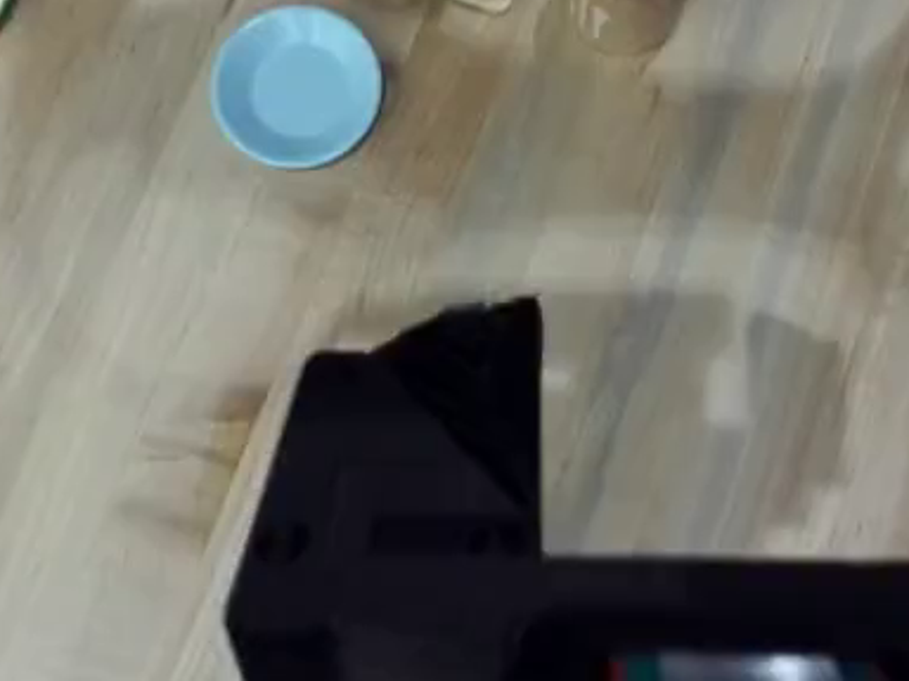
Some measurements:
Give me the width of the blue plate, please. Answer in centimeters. 7.9 cm.
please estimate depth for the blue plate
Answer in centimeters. 40.9 cm.
